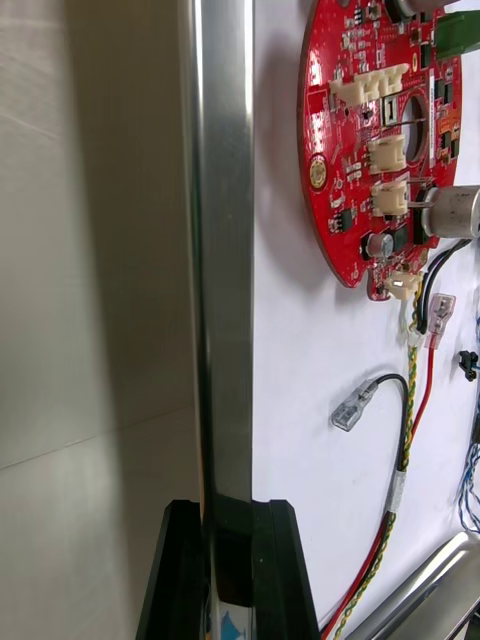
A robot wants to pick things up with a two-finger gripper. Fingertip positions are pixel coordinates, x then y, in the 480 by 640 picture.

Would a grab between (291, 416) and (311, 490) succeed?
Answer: No

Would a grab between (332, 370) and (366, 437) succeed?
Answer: Yes

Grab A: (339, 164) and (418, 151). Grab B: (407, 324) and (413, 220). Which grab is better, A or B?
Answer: A

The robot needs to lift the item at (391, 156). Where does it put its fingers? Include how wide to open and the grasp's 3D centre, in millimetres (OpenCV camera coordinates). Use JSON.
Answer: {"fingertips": [[380, 89], [384, 254]], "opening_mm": 47, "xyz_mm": [45, -42, 117]}

